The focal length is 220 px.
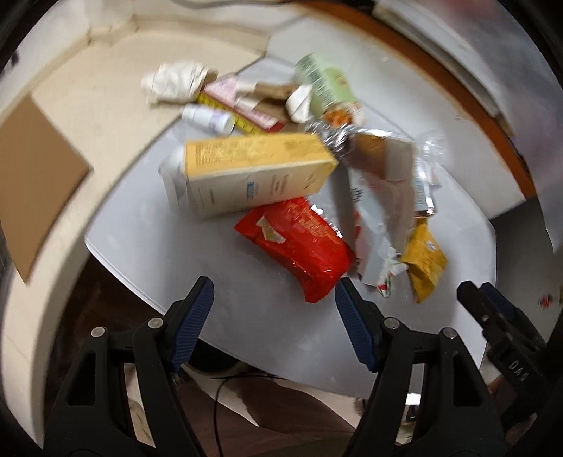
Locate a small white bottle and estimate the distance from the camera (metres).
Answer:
[209, 120], 0.202 metres

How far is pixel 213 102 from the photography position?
21.3cm

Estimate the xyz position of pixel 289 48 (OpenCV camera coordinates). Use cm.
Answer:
(1.9, -27.6, 25.9)

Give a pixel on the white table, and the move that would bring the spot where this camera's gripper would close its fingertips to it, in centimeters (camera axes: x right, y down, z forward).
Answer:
(148, 246), offset (-11.4, -1.5, 3.7)

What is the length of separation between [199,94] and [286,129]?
11.8cm

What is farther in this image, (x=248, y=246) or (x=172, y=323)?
(x=248, y=246)

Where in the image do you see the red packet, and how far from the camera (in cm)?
(299, 246), 17.7 cm

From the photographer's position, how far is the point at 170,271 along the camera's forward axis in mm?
165

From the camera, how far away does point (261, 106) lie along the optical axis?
21.6cm

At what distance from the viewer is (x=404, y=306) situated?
0.648ft

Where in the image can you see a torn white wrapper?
[378,225]

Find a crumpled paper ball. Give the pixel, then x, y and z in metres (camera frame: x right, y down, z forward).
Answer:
(174, 83), at (-0.120, -0.165, 0.194)

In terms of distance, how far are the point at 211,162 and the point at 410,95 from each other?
12.01 inches

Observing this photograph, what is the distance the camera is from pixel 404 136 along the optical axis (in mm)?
304

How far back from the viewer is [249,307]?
169mm

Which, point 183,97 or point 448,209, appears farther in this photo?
point 448,209

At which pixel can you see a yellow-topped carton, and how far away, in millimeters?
(253, 172), 149 millimeters

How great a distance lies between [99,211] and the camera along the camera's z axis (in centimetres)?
16.5

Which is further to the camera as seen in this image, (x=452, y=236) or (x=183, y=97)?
(x=452, y=236)

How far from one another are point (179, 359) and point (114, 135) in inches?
10.37

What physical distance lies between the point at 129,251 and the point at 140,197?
0.178 feet

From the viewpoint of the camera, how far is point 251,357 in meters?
0.154

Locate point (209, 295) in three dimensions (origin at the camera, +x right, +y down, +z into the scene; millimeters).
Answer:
(-34, 36, 102)
